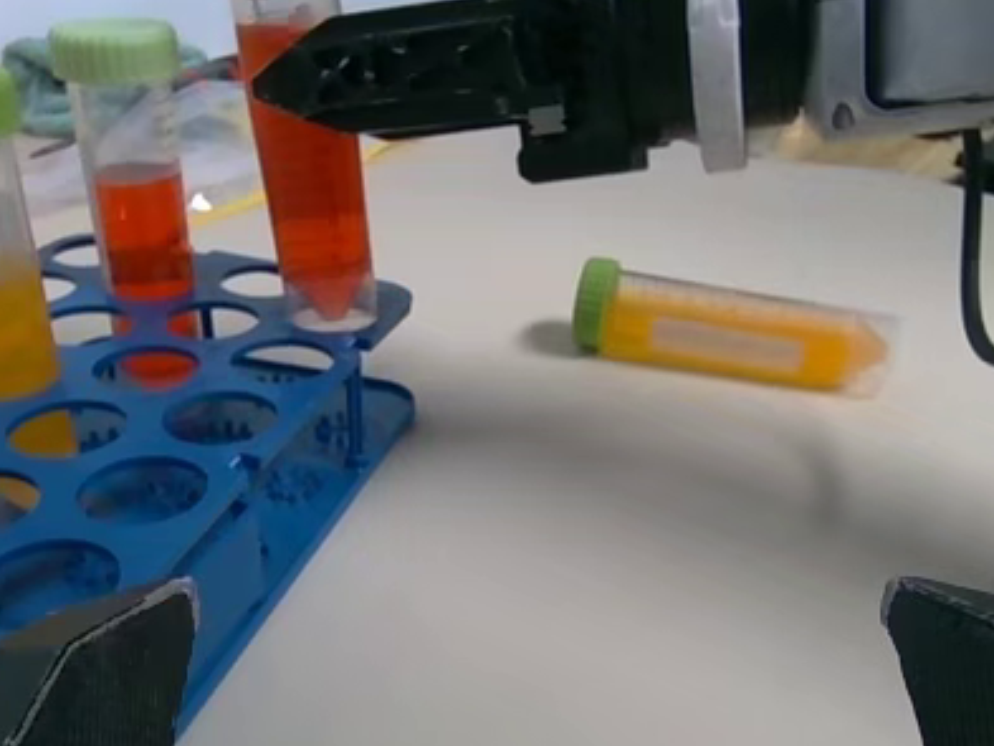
Width across the yellow tube near [732, 327], please. A rough figure will do.

3 cm

How long is the yellow tube near [732, 327] please? A rough figure will do.

12 cm

Camera-to-yellow tube near [732, 327] range? A rough figure will do.

38 cm

